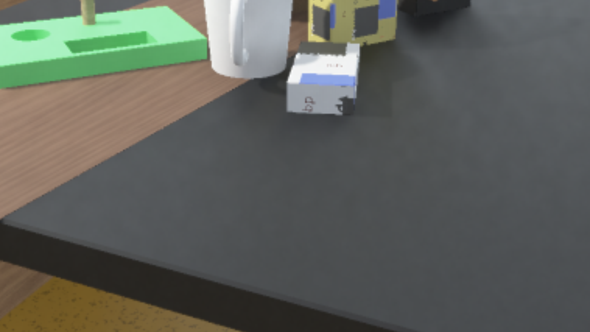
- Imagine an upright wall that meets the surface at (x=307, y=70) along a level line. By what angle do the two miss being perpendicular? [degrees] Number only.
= 0
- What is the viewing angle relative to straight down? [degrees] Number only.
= 64
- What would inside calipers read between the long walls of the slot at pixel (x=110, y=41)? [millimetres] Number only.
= 34
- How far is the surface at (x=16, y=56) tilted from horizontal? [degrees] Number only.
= 2
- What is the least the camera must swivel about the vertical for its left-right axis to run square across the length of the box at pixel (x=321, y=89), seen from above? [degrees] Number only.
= 6
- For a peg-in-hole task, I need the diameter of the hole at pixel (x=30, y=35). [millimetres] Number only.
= 32
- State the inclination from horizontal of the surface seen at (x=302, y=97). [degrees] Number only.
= 90
